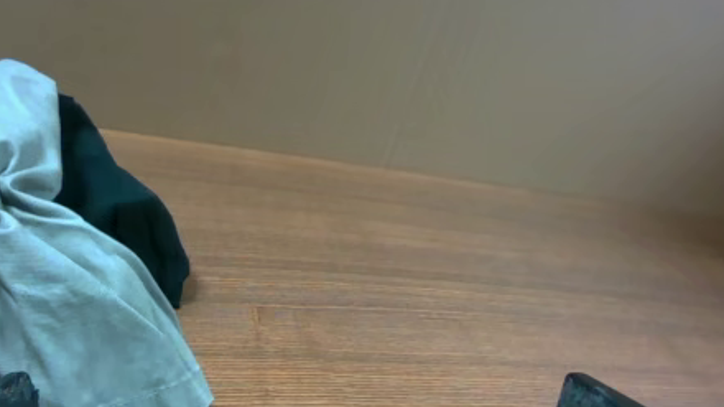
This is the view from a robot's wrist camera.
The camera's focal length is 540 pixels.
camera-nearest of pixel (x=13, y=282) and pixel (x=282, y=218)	Pixel (x=13, y=282).
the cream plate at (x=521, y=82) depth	Not in the image.
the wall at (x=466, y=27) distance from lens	24 inches.
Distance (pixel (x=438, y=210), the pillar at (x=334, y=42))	No pillar in view.
